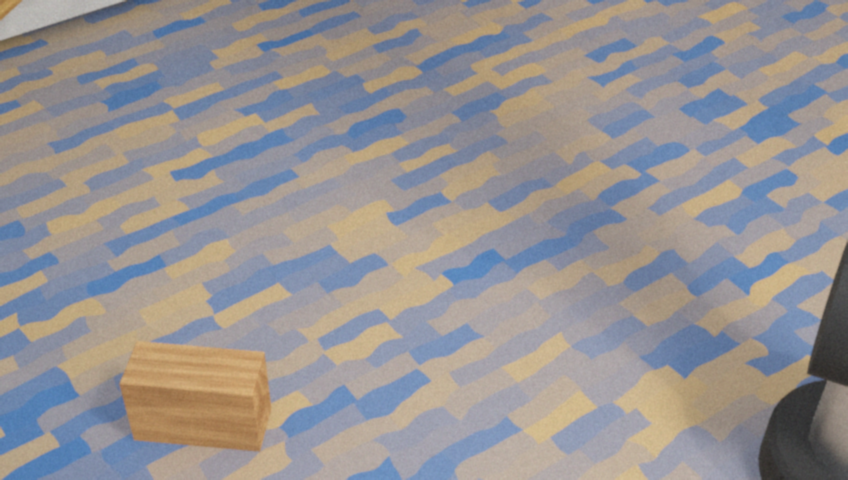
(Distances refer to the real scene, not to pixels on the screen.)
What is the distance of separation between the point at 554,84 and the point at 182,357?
47.2cm

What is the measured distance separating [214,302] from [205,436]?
0.428 ft

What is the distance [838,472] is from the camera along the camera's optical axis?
65.1cm

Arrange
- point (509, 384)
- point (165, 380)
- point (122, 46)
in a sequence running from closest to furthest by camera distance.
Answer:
point (165, 380), point (509, 384), point (122, 46)

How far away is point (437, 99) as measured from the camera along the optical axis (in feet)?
3.271

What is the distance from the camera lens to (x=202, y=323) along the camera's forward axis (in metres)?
0.789

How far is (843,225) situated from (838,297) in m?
0.325

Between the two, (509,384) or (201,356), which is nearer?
(201,356)

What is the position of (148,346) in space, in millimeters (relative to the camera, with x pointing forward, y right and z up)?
(698, -172, -66)

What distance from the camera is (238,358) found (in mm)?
691

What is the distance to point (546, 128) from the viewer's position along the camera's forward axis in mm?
966

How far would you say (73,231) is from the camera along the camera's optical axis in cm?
86.1

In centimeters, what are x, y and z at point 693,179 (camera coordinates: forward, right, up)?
(91.6, 22.1, 5.0)

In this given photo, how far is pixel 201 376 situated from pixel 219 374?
1.1 cm

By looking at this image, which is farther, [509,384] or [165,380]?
[509,384]

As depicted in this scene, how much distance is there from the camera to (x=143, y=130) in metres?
0.958

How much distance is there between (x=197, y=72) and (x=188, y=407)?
1.416ft

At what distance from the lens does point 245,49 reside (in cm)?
105.5

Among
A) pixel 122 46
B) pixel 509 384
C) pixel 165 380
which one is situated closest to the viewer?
pixel 165 380

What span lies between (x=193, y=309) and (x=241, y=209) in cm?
11.3

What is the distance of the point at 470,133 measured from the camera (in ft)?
3.148

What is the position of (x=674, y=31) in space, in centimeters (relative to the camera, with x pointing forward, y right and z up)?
(108.6, 24.3, 20.3)
